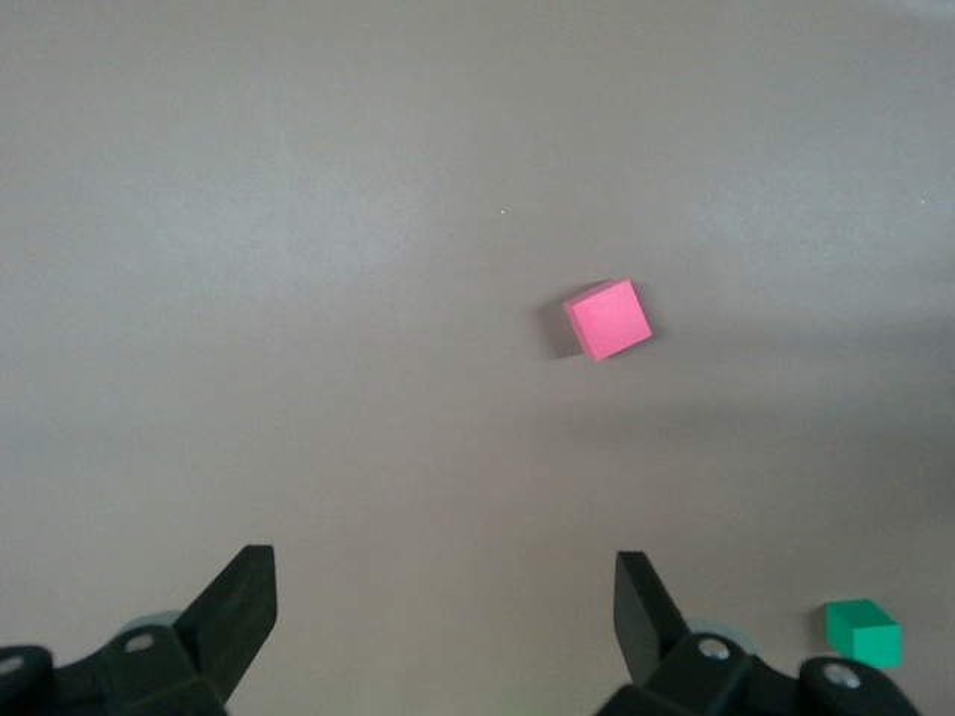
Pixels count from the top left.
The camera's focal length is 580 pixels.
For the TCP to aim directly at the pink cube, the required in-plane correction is 12.9 centimeters right and 7.0 centimeters up.
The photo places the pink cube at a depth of 54.9 centimeters.
